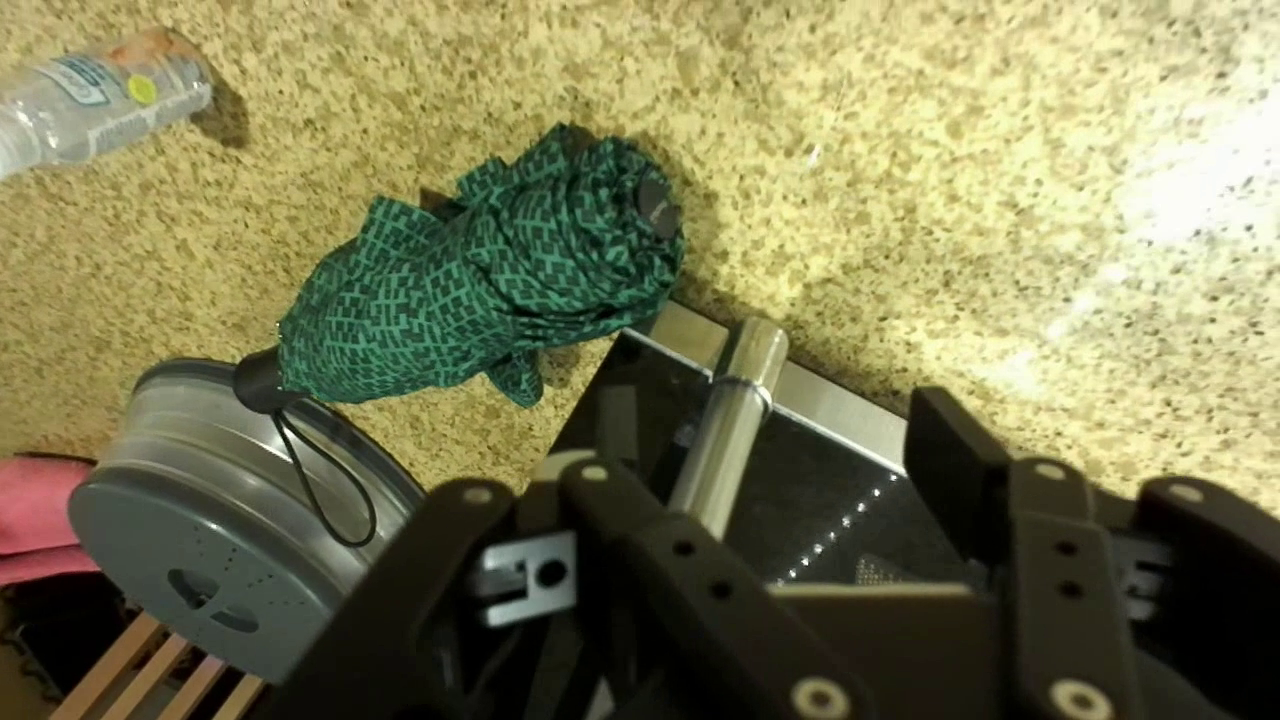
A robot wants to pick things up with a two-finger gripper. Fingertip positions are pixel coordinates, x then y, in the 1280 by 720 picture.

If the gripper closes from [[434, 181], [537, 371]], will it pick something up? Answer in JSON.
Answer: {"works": true}

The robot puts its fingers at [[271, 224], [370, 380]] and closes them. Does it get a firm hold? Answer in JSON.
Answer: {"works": false, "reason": "slips"}

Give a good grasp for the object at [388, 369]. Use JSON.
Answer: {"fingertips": [[443, 191], [497, 376]]}

